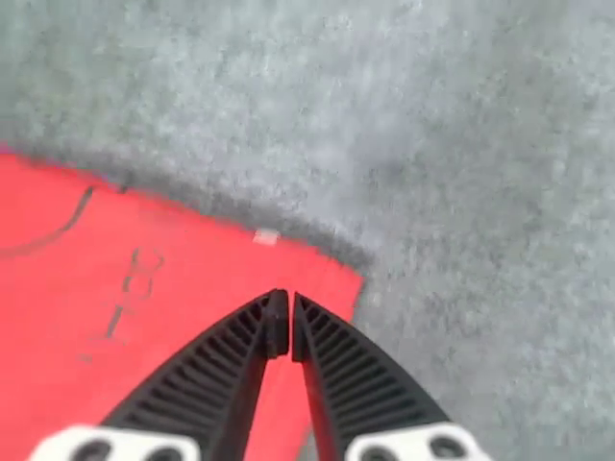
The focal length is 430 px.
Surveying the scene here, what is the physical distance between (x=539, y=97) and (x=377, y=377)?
6.57 inches

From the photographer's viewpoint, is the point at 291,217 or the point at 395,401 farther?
the point at 291,217

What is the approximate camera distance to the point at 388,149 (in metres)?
0.20

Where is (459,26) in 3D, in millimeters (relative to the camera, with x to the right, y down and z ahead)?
(64, -91, 194)

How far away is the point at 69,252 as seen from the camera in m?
0.19

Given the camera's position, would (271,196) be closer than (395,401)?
No

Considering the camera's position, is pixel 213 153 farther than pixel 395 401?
Yes

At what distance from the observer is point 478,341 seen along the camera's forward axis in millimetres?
213

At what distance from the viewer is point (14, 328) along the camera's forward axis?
188 millimetres

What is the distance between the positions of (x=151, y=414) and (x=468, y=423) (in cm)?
18.4

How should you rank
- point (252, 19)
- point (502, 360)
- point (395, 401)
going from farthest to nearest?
point (502, 360) → point (252, 19) → point (395, 401)

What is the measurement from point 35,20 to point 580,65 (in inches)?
9.48

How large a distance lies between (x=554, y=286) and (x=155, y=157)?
0.20m

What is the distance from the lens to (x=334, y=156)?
195mm

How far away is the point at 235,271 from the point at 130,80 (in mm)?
94

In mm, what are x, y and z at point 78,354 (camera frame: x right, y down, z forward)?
(-106, 55, 194)

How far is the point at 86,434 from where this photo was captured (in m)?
0.07

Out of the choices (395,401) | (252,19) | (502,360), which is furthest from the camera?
(502,360)

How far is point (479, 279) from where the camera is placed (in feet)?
0.69

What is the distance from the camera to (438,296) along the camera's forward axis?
20.8 cm

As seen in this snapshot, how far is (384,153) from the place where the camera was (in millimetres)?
197

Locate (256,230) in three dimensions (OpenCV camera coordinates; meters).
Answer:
(-0.028, 0.000, 0.197)

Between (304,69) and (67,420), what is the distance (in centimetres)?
18.8
